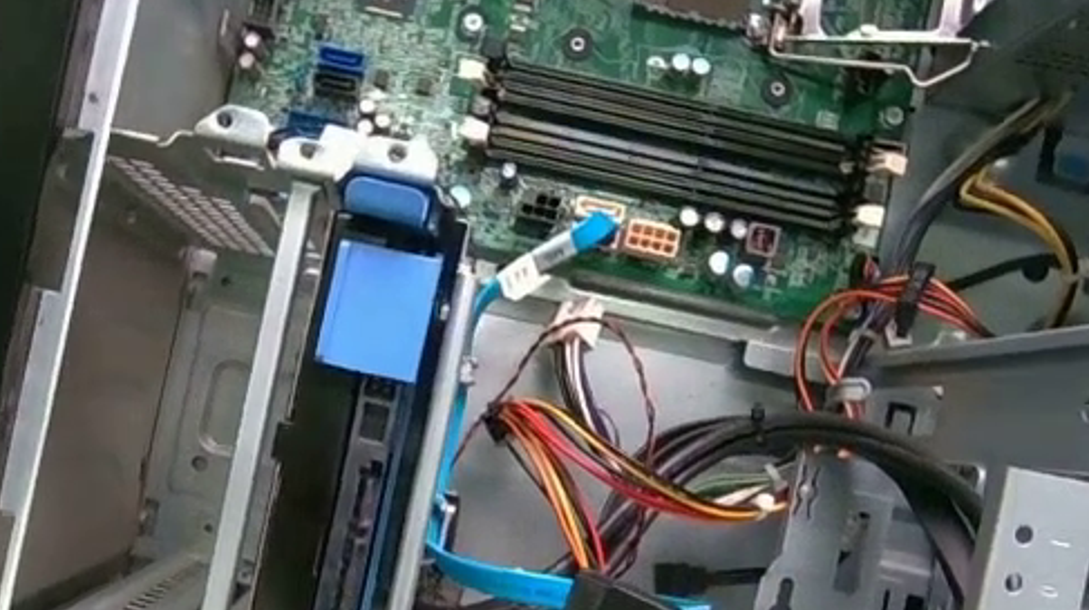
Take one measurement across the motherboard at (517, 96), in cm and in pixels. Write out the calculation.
Physical span ≈ 24.7 cm
Endpoints: (231, 96), (911, 96)
Apparent span = 911 - 231 = 680 px
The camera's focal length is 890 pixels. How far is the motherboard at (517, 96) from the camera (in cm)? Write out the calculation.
Depth = focal length × physical span / apparent span = 890 × 24.7 / 680 = 32.3 cm
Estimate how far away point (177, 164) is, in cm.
20.1
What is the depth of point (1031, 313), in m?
0.33
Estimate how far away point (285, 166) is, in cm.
18.1
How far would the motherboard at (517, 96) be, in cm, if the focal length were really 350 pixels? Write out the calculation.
Depth = focal length × physical span / apparent span = 350 × 24.7 / 680 = 12.7 cm
